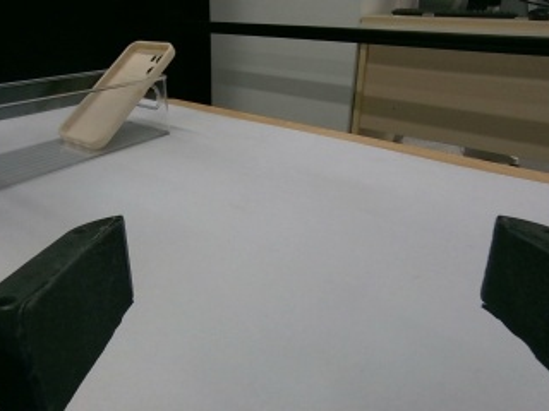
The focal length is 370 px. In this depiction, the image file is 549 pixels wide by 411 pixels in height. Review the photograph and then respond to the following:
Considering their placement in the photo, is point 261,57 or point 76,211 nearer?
point 76,211

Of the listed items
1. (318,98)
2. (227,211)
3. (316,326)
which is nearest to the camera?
(316,326)

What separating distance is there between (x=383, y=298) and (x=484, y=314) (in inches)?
2.18

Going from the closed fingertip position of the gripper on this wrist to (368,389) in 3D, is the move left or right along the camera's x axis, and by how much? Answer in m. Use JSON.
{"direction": "right", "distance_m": 0.034}

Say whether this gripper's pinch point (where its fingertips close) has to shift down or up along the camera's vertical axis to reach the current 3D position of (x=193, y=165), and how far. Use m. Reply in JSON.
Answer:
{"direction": "up", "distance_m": 0.050}

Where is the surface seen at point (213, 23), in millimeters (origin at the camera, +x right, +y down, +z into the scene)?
(-225, -677, 1374)

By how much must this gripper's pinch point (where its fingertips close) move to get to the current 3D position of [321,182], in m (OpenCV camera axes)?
(0.038, -0.029, 0.252)

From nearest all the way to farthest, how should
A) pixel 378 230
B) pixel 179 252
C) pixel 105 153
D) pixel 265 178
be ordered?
1. pixel 179 252
2. pixel 378 230
3. pixel 265 178
4. pixel 105 153

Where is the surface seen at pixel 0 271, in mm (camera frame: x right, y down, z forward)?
(-175, 42, 235)

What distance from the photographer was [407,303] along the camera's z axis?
0.216m

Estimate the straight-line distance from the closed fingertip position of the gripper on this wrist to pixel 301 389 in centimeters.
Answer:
9.3

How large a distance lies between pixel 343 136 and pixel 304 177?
0.705 feet

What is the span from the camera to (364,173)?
0.386 metres

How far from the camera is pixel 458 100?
4.417ft

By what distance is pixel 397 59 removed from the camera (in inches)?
55.20

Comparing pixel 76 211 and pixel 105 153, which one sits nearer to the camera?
pixel 76 211

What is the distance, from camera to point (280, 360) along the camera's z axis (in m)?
0.181

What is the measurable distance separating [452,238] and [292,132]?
0.281 metres

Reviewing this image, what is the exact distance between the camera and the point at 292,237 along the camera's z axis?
0.910 feet

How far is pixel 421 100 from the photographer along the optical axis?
142.0 cm

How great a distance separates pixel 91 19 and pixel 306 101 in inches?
34.59

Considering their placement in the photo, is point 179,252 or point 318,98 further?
point 318,98

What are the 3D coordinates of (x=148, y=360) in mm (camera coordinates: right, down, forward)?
(-61, 75, 179)

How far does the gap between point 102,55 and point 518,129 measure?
1.412 m

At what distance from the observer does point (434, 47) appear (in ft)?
3.353

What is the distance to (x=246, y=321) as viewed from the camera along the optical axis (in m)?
0.203

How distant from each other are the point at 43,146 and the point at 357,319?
1.166 ft
